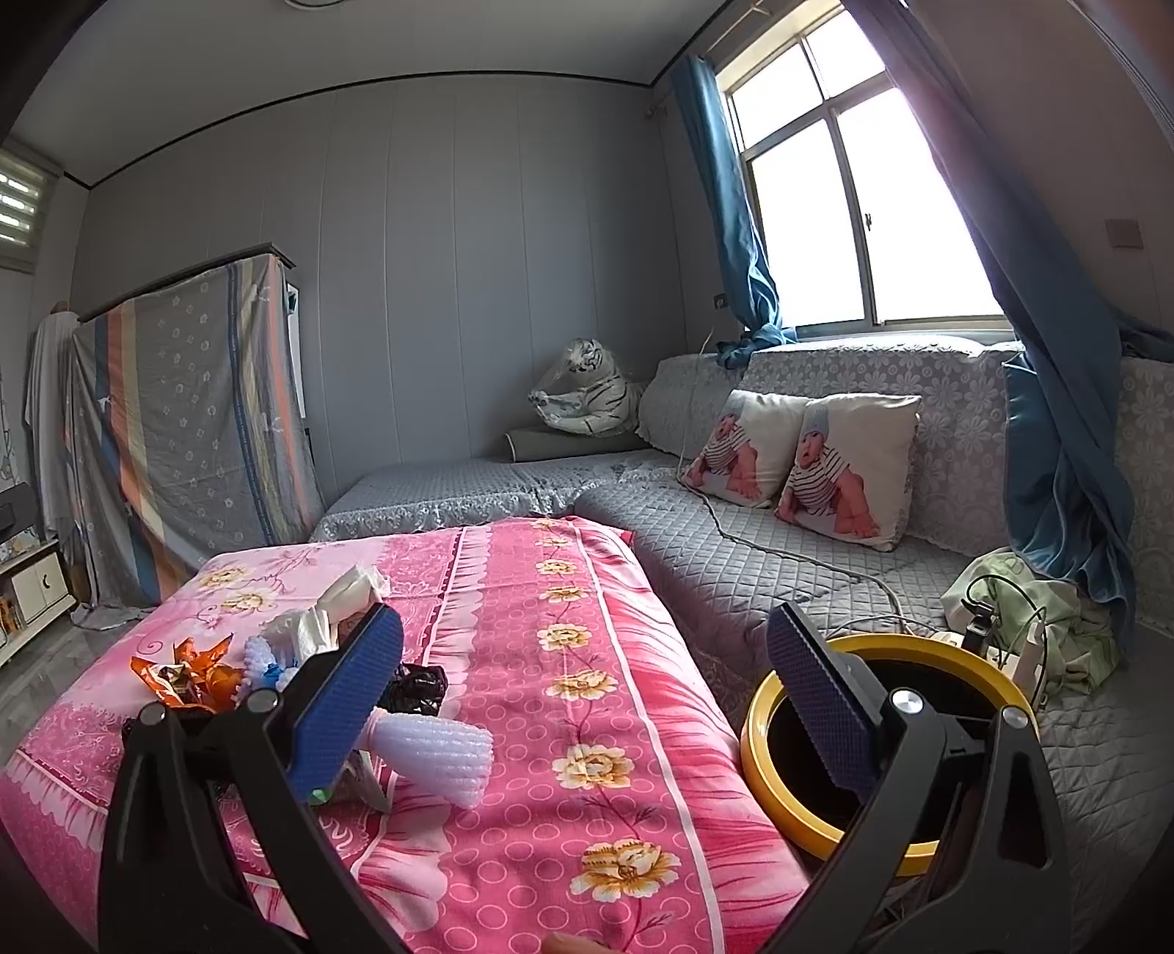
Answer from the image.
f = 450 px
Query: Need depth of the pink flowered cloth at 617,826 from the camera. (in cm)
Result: 19.4 cm
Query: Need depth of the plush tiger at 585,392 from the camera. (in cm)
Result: 232.1 cm
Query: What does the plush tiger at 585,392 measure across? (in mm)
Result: 522 mm
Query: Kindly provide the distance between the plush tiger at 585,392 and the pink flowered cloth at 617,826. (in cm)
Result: 222.0 cm
